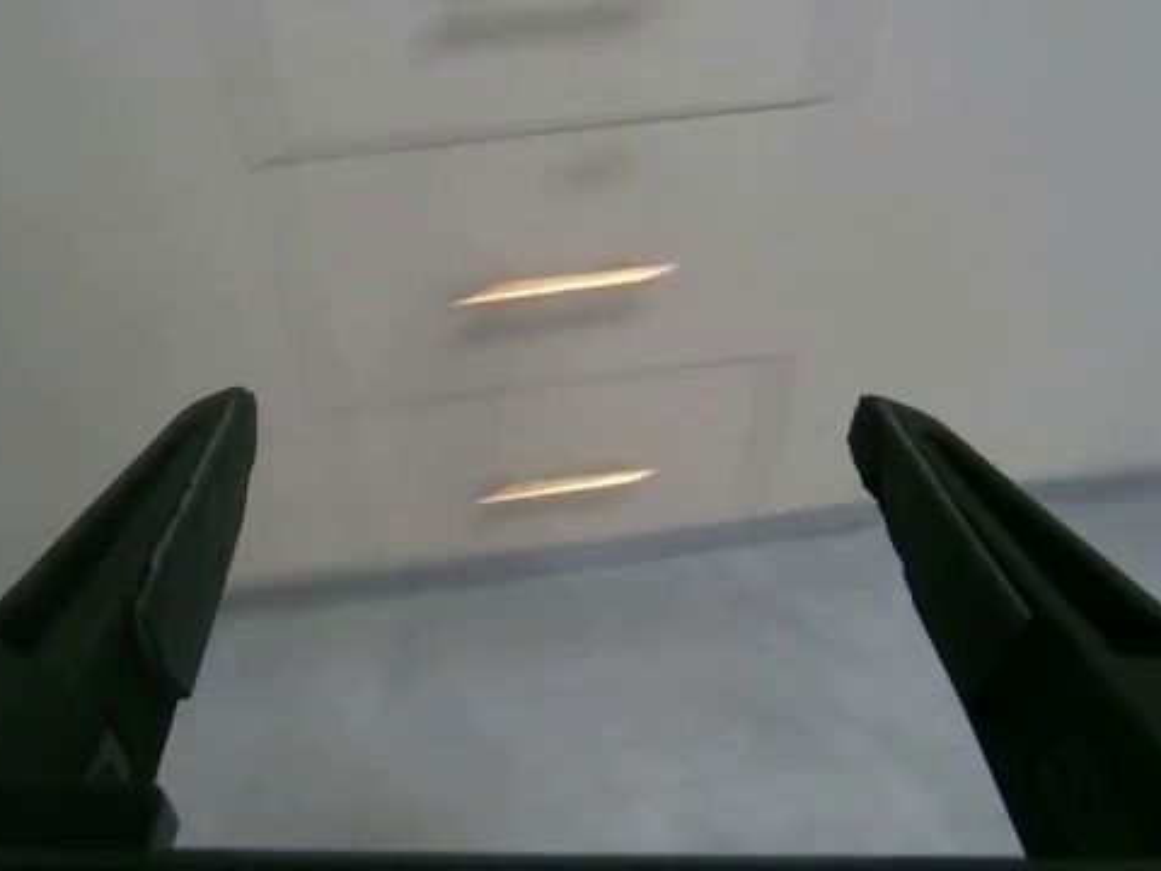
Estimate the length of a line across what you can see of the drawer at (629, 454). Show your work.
Physical size ≈ 41.1 cm
Edges: (371, 488), (779, 435)
Size in the image = √((779 - 371)² + (488 - 435)²) = 411 px
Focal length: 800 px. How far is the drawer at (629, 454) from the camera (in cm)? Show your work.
Distance = focal length · physical size / size in the image = 800 · 41.1 / 411 = 80.0 cm
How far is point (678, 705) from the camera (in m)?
0.748
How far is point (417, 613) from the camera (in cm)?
84.6
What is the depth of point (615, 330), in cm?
67.9
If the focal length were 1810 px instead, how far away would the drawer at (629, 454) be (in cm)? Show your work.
Distance = focal length · physical size / size in the image = 1810 · 41.1 / 411 = 181.0 cm
